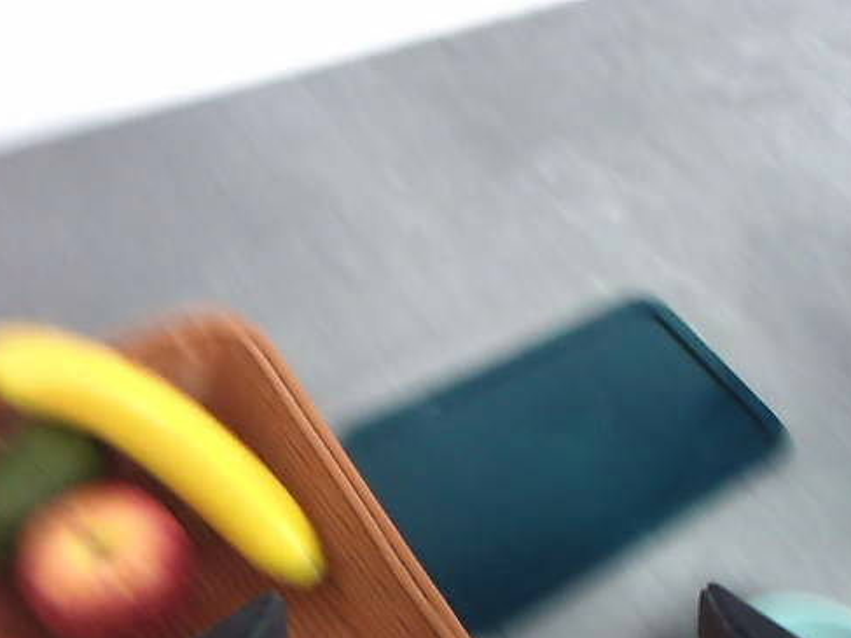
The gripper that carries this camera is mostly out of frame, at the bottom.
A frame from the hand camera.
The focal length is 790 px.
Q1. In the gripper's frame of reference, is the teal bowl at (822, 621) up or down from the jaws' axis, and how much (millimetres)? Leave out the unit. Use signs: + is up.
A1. -186

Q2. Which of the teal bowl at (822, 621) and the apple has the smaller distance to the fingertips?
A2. apple

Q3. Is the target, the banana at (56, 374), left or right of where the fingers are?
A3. left

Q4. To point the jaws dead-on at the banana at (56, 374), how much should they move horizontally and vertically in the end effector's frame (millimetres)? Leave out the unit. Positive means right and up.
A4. [-208, -41]

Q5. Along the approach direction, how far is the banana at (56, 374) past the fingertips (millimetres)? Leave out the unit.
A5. 255

